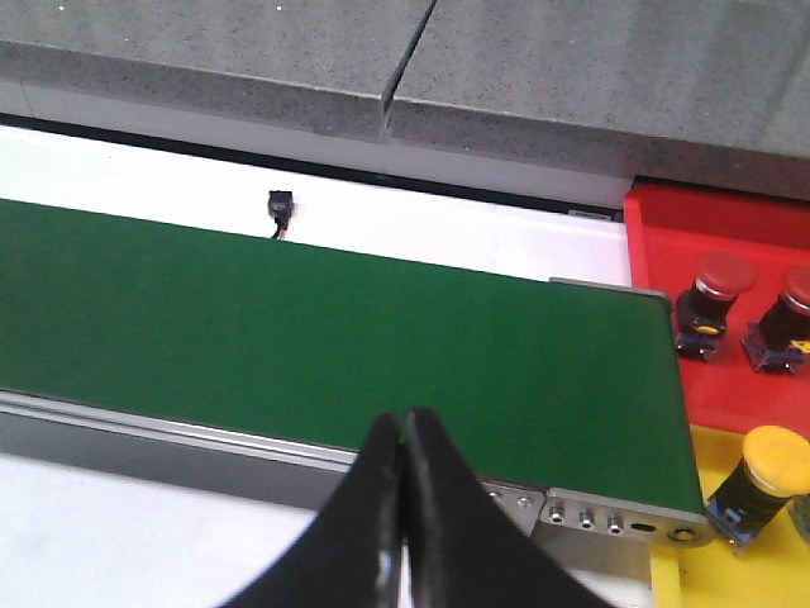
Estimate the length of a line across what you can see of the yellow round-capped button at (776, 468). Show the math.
Actual span ≈ 3.6 cm
Opposite edges: (776, 426), (776, 495)
Apparent span = 495 − 426 = 69 px
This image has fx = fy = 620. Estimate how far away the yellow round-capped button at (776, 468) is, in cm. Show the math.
Depth = focal length × actual span ÷ apparent span = 620 × 3.6 ÷ 69 = 32.3 cm
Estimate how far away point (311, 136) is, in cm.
57.7
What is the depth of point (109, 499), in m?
0.366
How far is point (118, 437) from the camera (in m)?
0.341
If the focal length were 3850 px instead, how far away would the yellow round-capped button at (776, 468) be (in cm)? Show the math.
Depth = focal length × actual span ÷ apparent span = 3850 × 3.6 ÷ 69 = 200.9 cm
